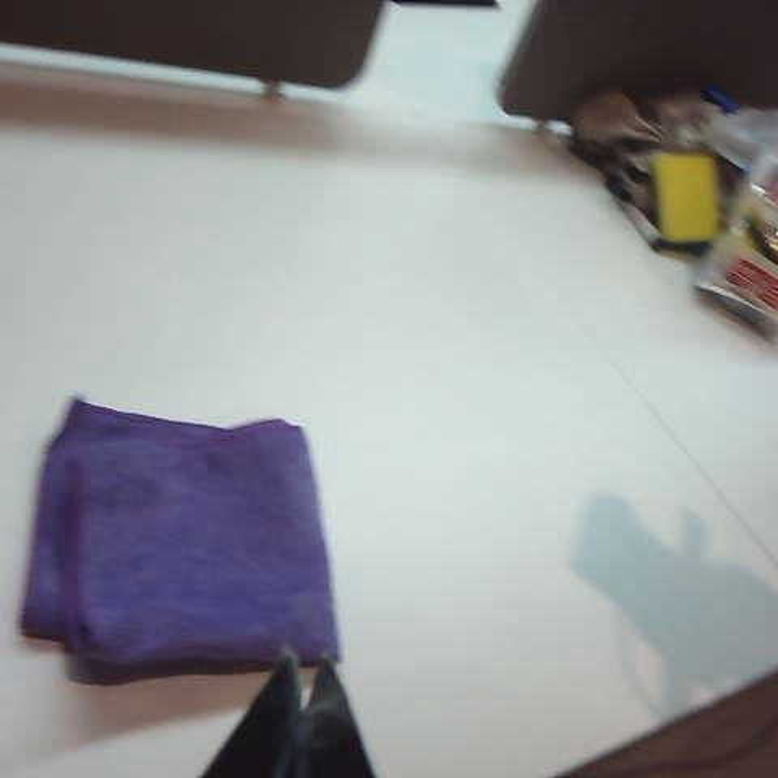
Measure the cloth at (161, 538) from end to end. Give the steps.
Real size ~ 15.4 cm
Opposite edges: (35, 526), (326, 554)
Size in pixels = sqrt((326 - 35)**2 + (554 - 526)**2) = 292 px
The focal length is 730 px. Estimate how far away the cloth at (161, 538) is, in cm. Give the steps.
Distance = focal length * real size / size in pixels = 730 * 15.4 / 292 = 38.5 cm
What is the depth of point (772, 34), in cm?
100.6
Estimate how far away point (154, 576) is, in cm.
38.4
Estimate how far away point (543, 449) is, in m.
0.579
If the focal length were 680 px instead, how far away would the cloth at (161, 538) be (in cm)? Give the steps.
Distance = focal length * real size / size in pixels = 680 * 15.4 / 292 = 35.9 cm
